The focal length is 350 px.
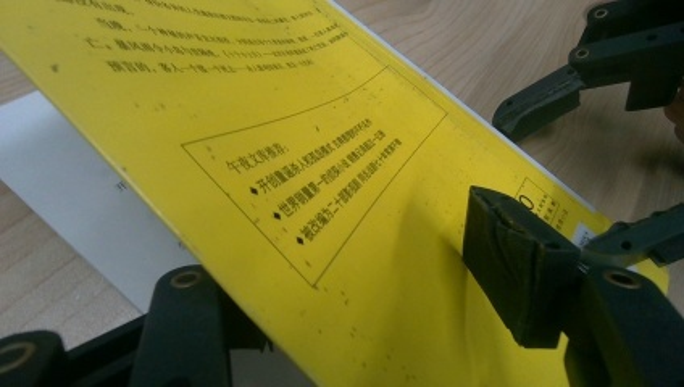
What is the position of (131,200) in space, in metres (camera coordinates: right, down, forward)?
(-0.072, 0.002, 0.118)

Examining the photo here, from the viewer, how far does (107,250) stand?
110 millimetres

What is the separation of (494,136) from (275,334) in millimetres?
142

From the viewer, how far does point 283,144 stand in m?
0.097

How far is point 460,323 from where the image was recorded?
92mm

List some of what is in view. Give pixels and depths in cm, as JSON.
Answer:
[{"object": "yellow cover", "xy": [323, 162], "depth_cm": 10.2}]

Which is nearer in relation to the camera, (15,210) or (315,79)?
(15,210)

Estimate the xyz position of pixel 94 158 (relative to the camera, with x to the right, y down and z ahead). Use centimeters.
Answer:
(-8.6, -1.2, 12.0)

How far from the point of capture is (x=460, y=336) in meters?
0.090

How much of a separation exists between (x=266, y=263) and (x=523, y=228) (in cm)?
5.5

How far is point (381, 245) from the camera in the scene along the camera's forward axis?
0.094 meters

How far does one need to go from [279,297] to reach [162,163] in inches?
1.46

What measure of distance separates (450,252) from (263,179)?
6.0 centimetres

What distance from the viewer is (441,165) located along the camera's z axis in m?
0.147

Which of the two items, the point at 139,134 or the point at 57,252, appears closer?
the point at 139,134

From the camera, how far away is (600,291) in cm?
6.2

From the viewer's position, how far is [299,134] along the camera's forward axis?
10.5cm
